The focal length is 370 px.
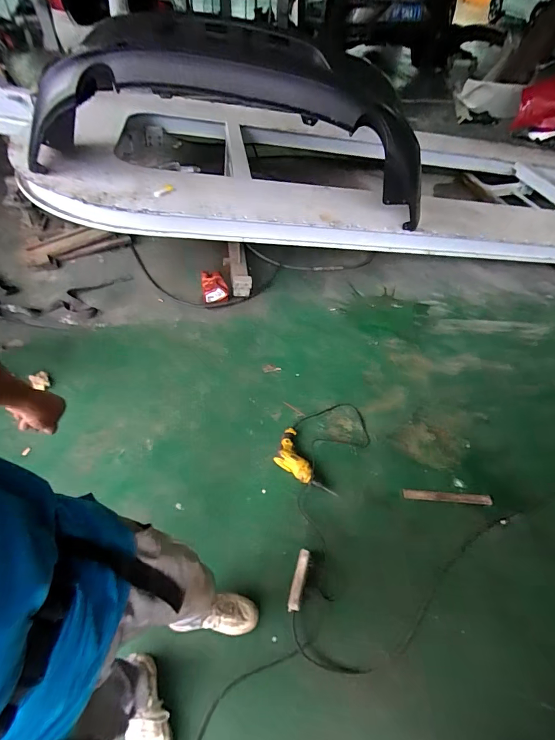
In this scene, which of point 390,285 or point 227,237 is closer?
point 227,237

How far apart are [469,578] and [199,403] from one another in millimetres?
1260

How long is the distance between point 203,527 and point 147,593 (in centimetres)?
83.1

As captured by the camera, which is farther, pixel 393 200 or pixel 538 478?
pixel 393 200

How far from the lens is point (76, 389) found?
181.2cm

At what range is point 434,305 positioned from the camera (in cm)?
222.9

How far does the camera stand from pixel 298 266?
248.2 centimetres

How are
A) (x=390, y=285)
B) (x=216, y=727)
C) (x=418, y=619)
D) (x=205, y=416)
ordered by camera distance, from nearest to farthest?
(x=216, y=727)
(x=418, y=619)
(x=205, y=416)
(x=390, y=285)

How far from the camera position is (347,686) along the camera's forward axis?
1072 mm

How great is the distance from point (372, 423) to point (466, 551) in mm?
585

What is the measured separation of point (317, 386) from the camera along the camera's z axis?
178.2 centimetres

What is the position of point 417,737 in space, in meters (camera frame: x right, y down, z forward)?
(0.378, 0.990, 1.003)

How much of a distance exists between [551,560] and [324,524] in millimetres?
848

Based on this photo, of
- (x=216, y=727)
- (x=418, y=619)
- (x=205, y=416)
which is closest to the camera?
(x=216, y=727)

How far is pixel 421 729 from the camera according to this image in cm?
101.3

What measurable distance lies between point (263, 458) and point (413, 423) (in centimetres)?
68.7

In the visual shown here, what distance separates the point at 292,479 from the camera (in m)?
1.47

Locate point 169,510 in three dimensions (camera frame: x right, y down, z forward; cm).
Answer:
(-39.9, 51.9, 137.6)

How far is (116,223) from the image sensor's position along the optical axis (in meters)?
1.90

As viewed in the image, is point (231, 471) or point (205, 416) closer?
point (231, 471)

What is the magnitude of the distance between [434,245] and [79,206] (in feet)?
6.20

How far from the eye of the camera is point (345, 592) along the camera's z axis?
1211mm

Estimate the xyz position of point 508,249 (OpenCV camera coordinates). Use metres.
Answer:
(1.372, -0.717, 2.206)
